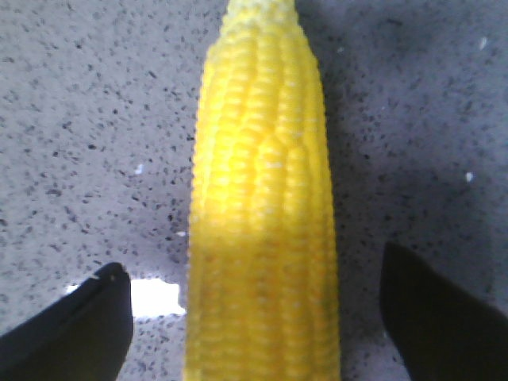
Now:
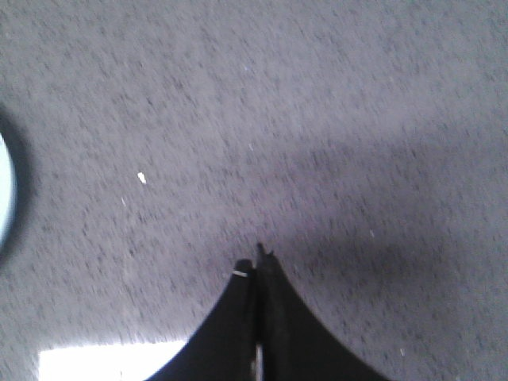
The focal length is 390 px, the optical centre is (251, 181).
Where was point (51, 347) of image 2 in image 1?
out of view
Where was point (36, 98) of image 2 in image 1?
out of view
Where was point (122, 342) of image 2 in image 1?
out of view
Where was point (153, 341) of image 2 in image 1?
out of view
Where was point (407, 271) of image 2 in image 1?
out of view
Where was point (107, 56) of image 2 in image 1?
out of view
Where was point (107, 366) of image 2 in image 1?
out of view
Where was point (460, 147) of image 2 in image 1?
out of view
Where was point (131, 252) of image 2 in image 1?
out of view
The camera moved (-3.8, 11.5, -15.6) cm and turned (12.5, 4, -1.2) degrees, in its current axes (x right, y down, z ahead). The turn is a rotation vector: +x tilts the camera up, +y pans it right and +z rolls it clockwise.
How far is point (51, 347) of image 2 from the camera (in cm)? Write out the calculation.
In image 1: out of view, so can't triangulate
Depth by eye ≈ 26.3 cm
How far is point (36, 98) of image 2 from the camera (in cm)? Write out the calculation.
In image 1: out of view, so can't triangulate
Depth by eye ≈ 30.5 cm
